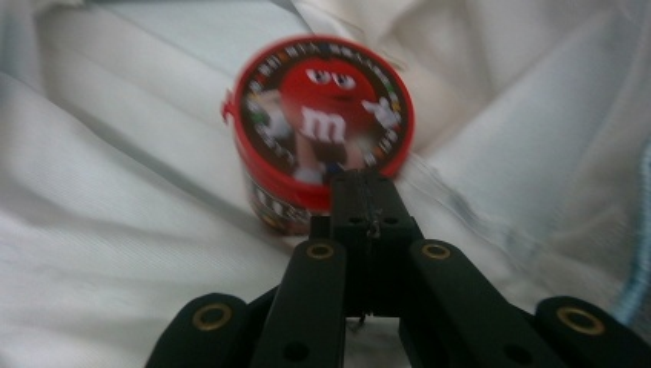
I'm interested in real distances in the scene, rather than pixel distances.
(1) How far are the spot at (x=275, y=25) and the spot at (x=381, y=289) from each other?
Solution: 0.199m
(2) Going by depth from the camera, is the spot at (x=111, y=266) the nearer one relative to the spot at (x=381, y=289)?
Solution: nope
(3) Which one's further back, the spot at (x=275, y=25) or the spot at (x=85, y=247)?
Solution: the spot at (x=275, y=25)
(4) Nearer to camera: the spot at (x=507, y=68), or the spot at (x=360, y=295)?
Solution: the spot at (x=360, y=295)
